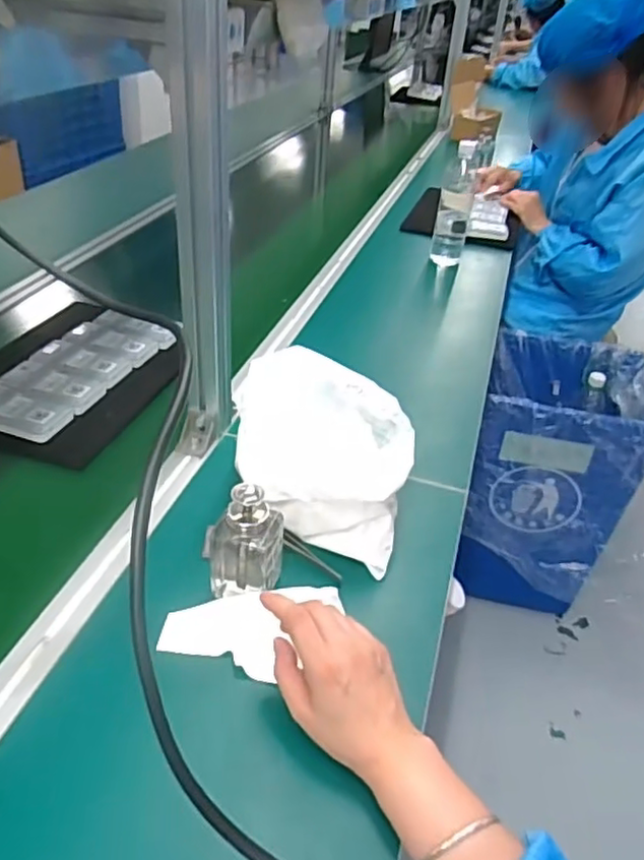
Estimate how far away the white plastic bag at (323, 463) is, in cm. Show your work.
Edges: (233, 397), (402, 487)
Real size ≈ 20.2 cm
Size in the image = √((402 − 233)² + (487 − 397)²) = 191 px
Focal length ≈ 660 px
Distance = focal length × real size ÷ size in the image = 660 × 20.2 ÷ 191 = 69.8 cm
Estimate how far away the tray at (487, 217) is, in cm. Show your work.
Edges: (481, 193), (481, 239)
Real size ≈ 10.3 cm
Size in the image = 239 − 193 = 46 px
Distance = focal length × real size ÷ size in the image = 660 × 10.3 ÷ 46 = 147.8 cm
